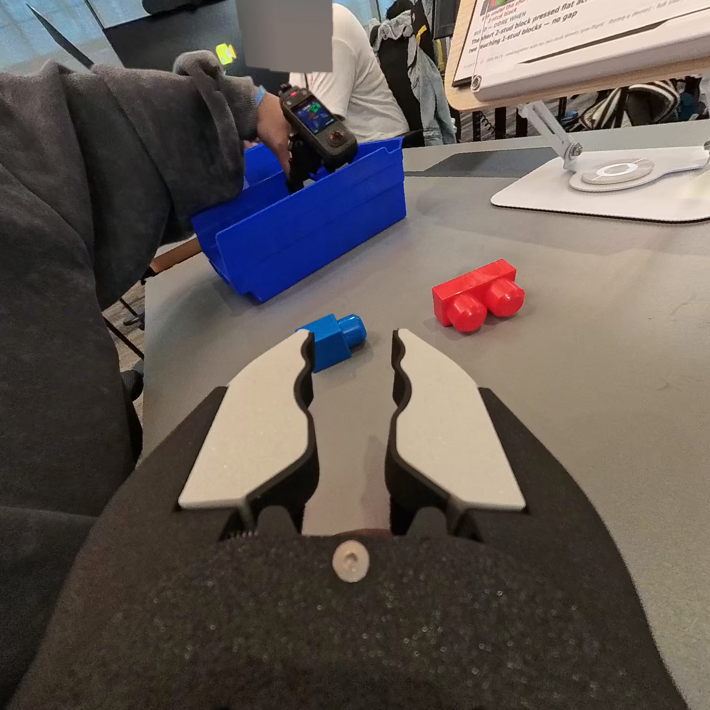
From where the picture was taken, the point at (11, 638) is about 6 in away.
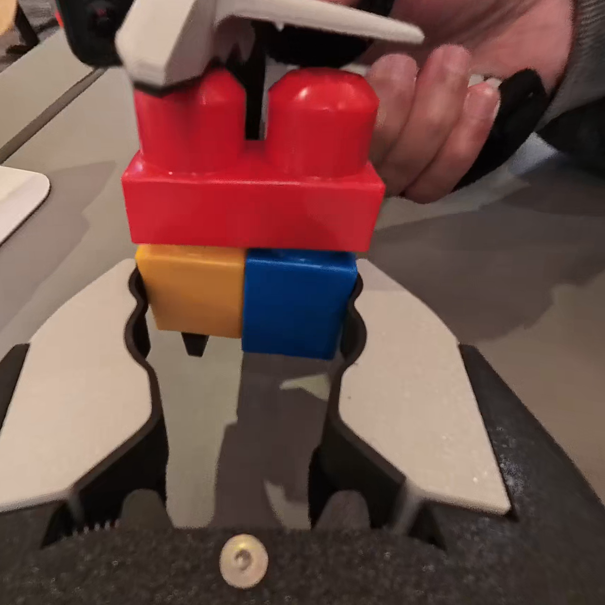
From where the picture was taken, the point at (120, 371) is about 3 in away.
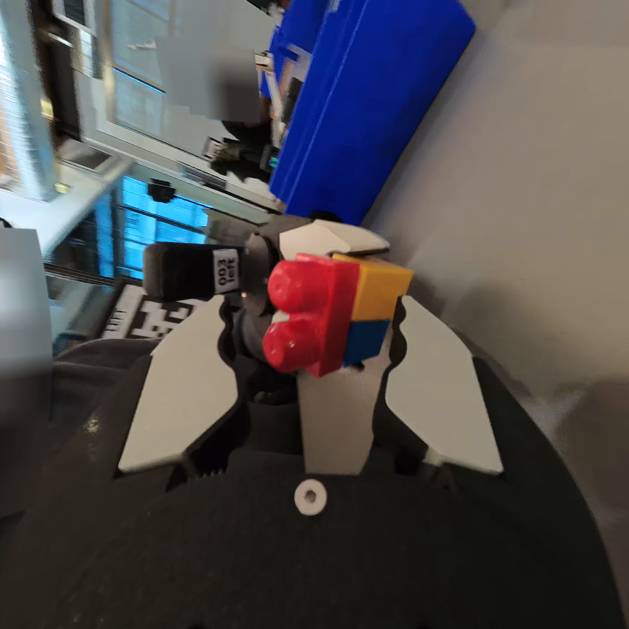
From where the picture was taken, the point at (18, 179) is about 108 in away.
